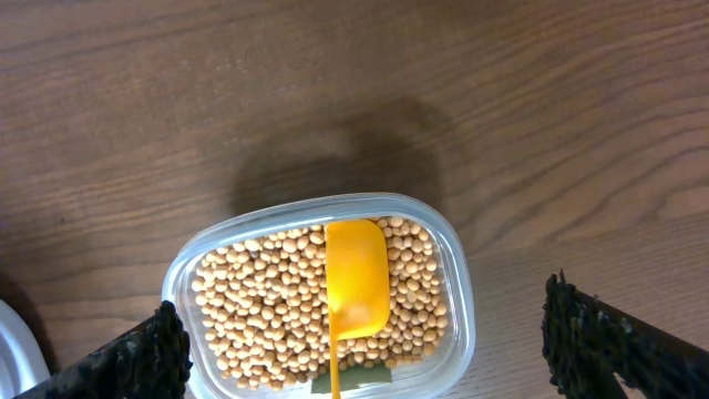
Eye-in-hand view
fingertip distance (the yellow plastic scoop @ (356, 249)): 9 cm
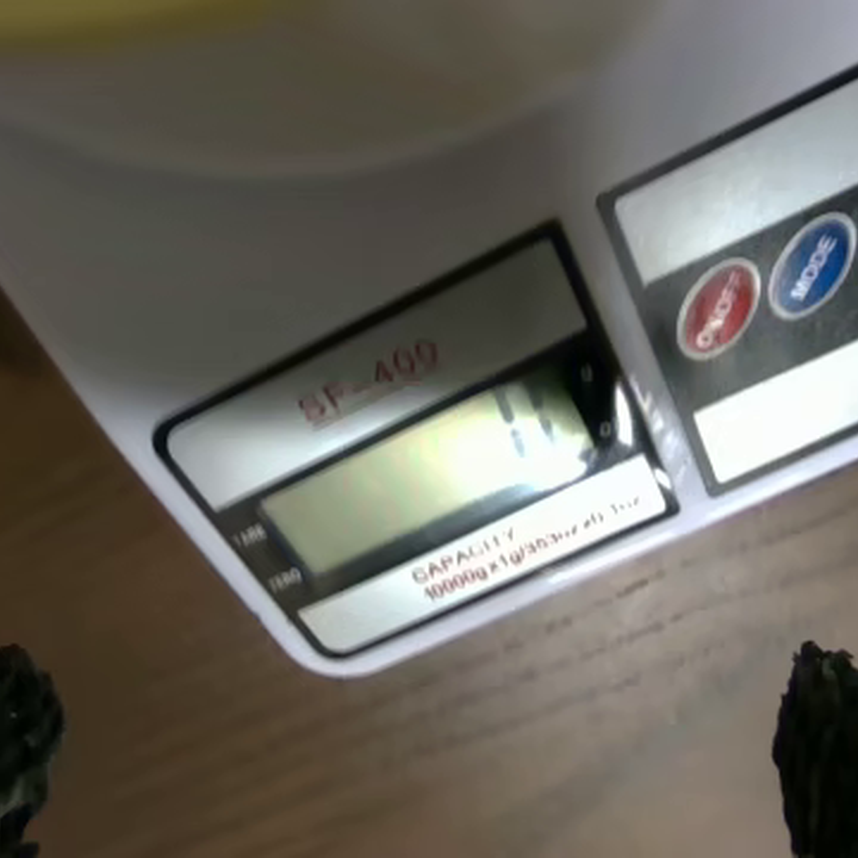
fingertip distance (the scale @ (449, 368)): 5 cm
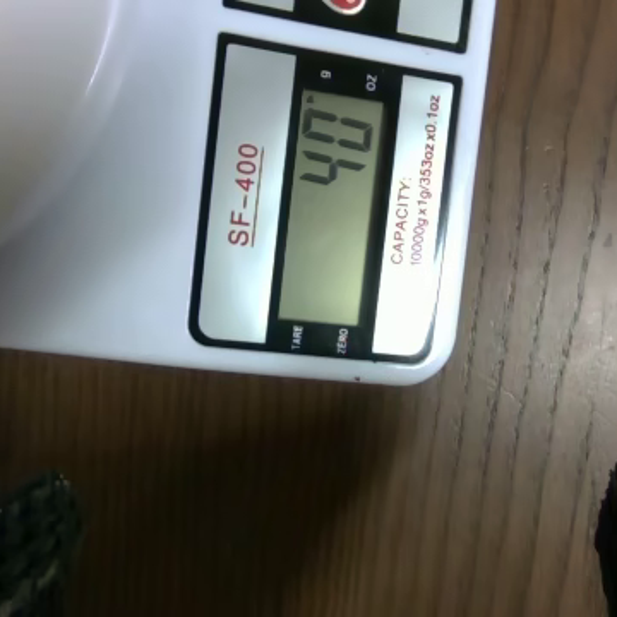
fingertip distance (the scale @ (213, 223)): 7 cm
